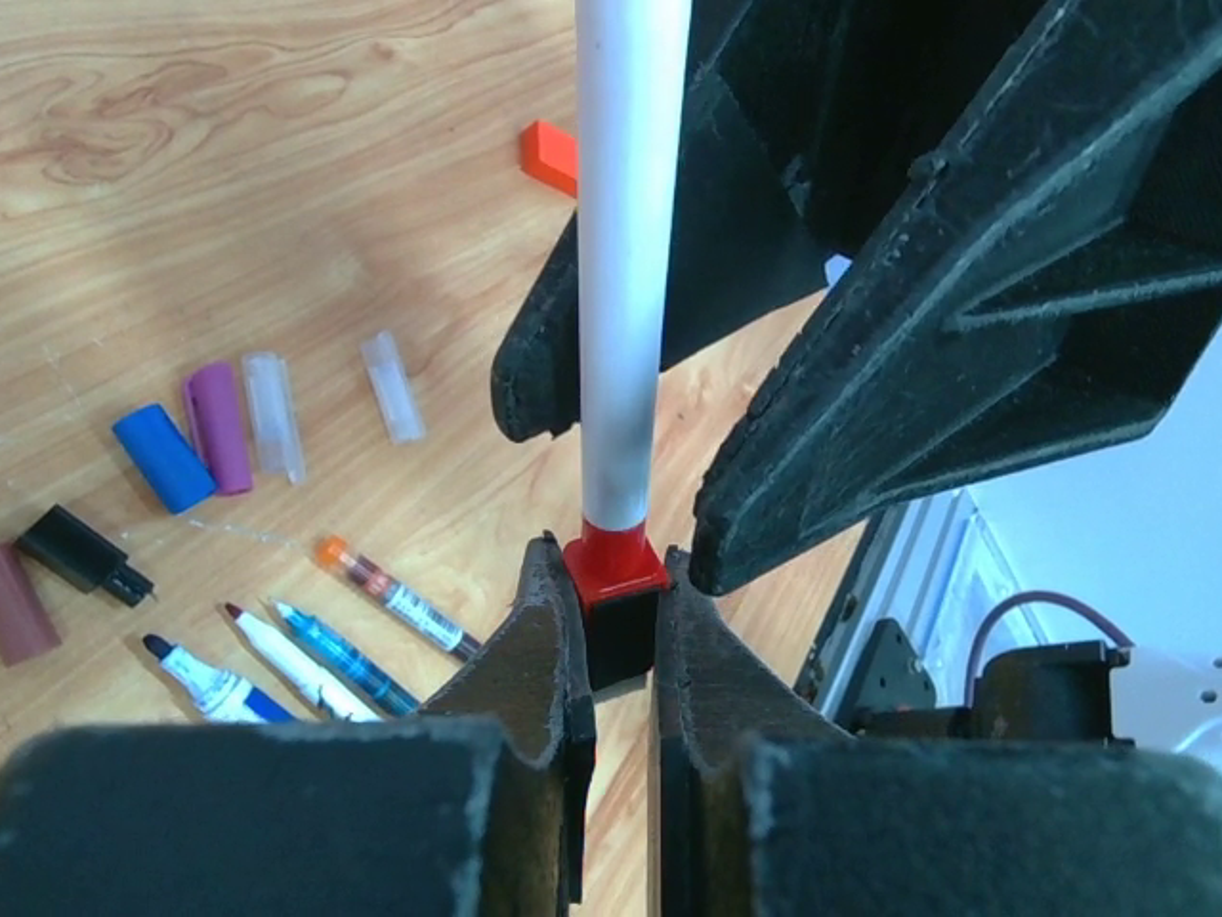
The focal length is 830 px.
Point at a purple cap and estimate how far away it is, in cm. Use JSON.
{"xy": [212, 383], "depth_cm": 25.7}
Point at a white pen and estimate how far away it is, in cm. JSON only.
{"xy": [296, 667], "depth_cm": 25.4}
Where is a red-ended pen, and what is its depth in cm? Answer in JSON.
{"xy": [403, 602], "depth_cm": 28.5}
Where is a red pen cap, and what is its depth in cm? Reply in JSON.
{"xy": [4, 597], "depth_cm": 20.6}
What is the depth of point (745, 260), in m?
0.125
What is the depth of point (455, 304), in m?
0.350
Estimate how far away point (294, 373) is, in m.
0.289
